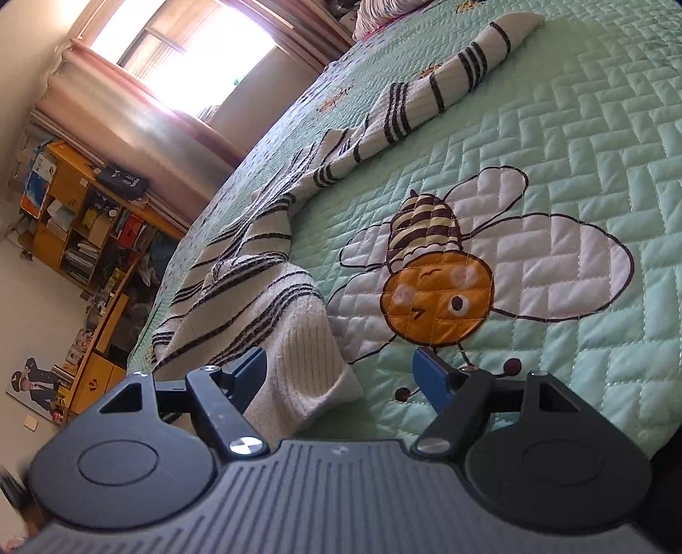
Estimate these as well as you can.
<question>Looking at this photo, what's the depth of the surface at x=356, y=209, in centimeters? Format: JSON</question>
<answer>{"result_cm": 28.7}</answer>
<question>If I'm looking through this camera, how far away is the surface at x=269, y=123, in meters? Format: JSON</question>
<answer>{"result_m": 2.341}</answer>
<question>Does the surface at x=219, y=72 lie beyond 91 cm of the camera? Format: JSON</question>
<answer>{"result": true}</answer>
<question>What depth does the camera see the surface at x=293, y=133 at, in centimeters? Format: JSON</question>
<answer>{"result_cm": 84.1}</answer>
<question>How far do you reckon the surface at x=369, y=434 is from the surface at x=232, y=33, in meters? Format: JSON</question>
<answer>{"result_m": 3.210}</answer>
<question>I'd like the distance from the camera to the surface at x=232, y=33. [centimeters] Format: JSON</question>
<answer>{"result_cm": 212.8}</answer>
